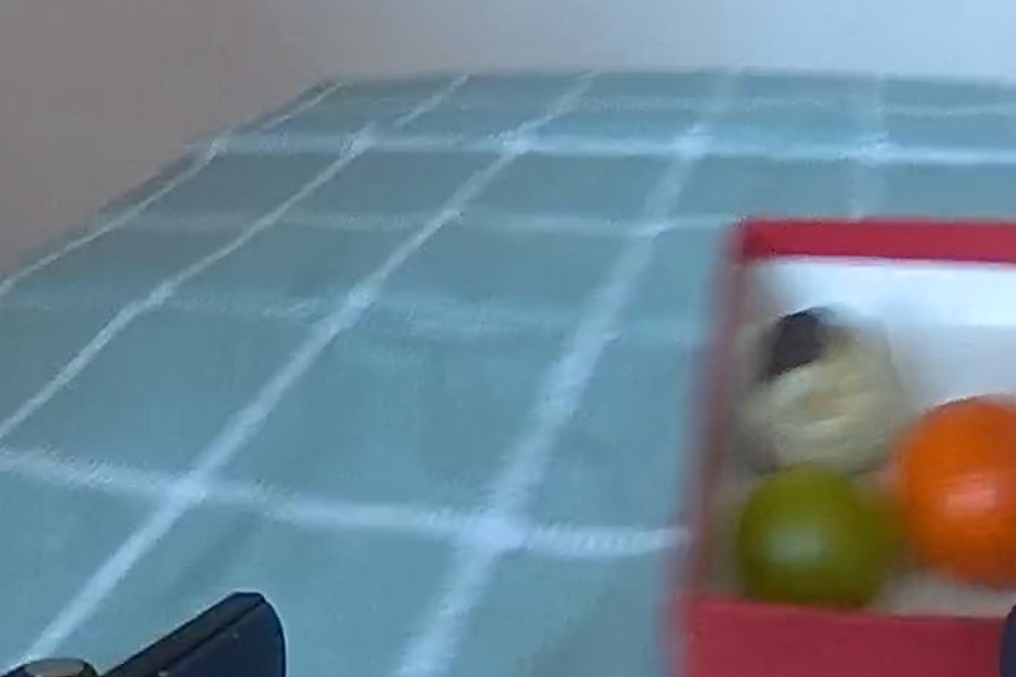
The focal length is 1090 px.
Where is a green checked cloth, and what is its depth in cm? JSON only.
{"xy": [368, 366], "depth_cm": 34.4}
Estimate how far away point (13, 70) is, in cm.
82.8
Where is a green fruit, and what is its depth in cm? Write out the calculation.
Pixel: (815, 537)
Opposite edges: (735, 529), (898, 544)
Span in the image = √((898 - 735)² + (544 - 529)²) = 164 px
True span ≈ 3.3 cm
Distance = focal length · true span / span in the image = 1090 · 3.3 / 164 = 21.9 cm
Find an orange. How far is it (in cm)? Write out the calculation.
Pixel: (984, 477)
Opposite edges: (986, 397), (986, 584)
Span in the image = 584 - 397 = 187 px
True span ≈ 4.1 cm
Distance = focal length · true span / span in the image = 1090 · 4.1 / 187 = 23.9 cm
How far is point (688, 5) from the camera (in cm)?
87.2
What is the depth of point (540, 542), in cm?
26.0
